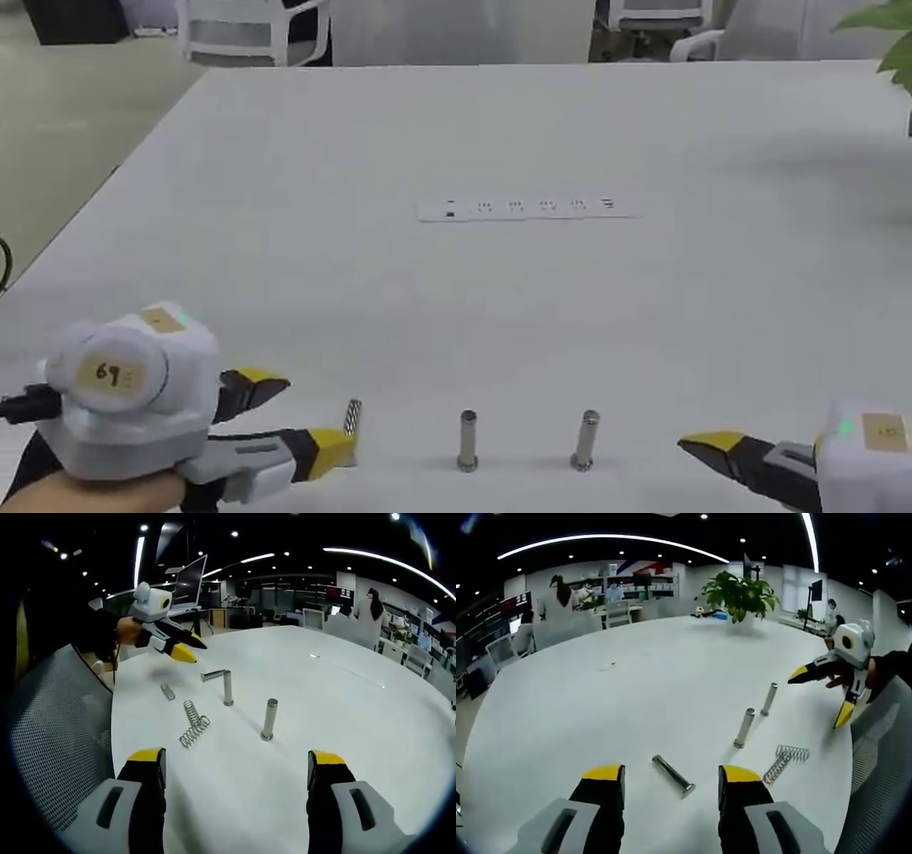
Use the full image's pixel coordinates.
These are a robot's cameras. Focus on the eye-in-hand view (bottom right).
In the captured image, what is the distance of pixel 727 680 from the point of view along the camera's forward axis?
362 millimetres

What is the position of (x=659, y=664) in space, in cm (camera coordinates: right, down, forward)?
(-6.6, -5.1, 43.4)

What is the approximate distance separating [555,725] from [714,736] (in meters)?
0.263

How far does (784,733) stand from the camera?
21.8cm

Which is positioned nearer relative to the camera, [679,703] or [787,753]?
[787,753]

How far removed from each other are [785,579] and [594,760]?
5815 mm

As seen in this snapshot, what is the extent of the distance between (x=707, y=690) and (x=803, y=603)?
528.9 centimetres

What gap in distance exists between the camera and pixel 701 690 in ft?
1.062

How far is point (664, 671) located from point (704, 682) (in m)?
0.102

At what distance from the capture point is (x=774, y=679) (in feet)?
1.236

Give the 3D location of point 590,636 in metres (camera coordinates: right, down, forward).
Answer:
(-0.529, -0.277, 0.813)

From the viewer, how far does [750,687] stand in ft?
1.102

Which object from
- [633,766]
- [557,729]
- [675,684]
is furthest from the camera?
[675,684]

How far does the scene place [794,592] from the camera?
3603mm

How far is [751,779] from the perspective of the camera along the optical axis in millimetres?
86

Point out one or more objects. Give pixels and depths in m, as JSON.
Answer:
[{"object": "leafy plant", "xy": [741, 592], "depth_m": 0.667}]

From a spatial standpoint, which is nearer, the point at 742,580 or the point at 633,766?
the point at 633,766

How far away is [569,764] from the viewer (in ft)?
0.521
